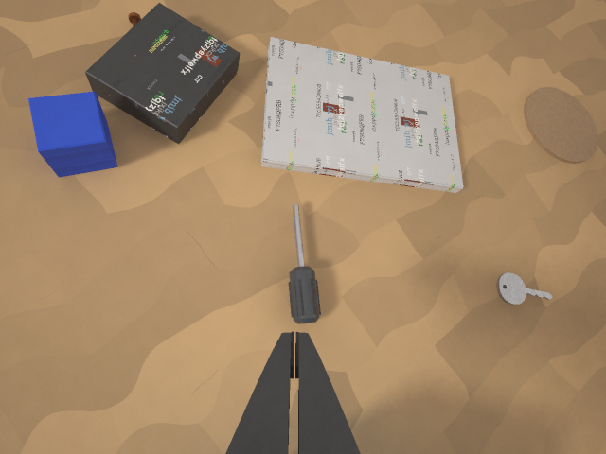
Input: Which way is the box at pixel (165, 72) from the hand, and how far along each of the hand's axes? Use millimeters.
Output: 99 to the left; 107 up; 175 forward
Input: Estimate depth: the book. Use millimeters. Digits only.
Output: 337
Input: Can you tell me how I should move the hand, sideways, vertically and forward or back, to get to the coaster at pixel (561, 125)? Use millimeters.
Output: 289 to the right; 50 up; 285 forward
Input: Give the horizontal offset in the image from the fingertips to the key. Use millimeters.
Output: 193 to the right
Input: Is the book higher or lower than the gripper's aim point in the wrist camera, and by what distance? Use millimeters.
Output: 67 up
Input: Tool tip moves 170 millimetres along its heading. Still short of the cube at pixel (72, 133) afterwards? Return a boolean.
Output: false
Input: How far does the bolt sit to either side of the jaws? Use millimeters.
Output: 136 to the left
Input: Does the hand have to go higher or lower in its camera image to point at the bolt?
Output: up
